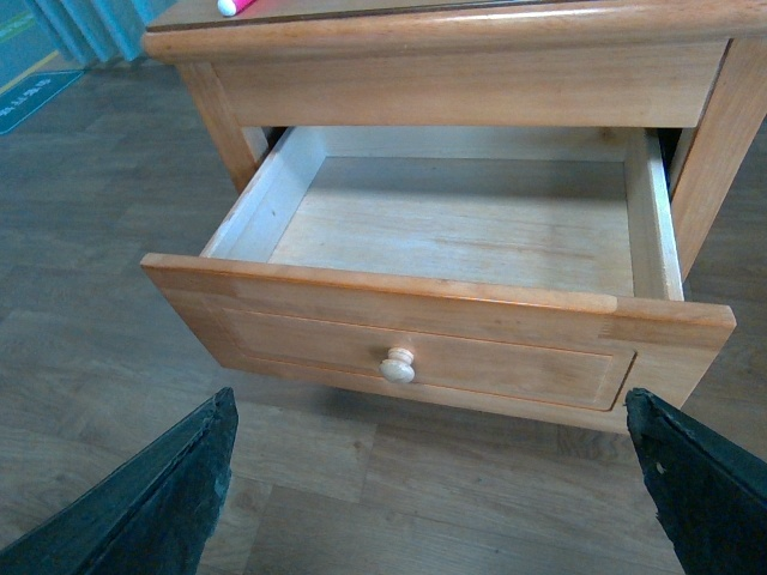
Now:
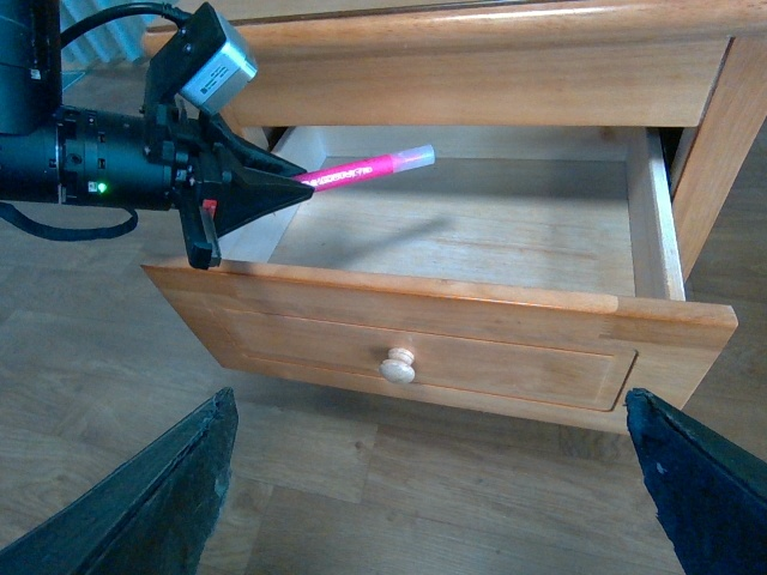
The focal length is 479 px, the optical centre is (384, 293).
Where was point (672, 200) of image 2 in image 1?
[671, 201]
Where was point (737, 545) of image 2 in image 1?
on the gripper
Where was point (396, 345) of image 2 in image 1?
[395, 345]
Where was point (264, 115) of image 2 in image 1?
[264, 115]
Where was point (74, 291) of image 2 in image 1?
[73, 291]
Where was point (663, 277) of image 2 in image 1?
[662, 277]
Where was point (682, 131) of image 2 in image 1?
[681, 132]
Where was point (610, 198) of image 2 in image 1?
[609, 198]
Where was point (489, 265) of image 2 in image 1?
[488, 265]
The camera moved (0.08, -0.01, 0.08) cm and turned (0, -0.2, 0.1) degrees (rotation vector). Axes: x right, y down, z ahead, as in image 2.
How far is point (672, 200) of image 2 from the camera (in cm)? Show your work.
Match in image 1: (671, 201)
Lens distortion: small
Without the rotation = (671, 201) rotated by (0, 0.2, -0.1) degrees = (673, 200)
Disparity in x = 673 - 672 = 1 px, too small to triangulate
Depth ~ 38.1 cm
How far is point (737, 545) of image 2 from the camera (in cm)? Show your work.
Match in image 1: it moves with the camera, so can't triangulate
Depth ~ 7.0 cm
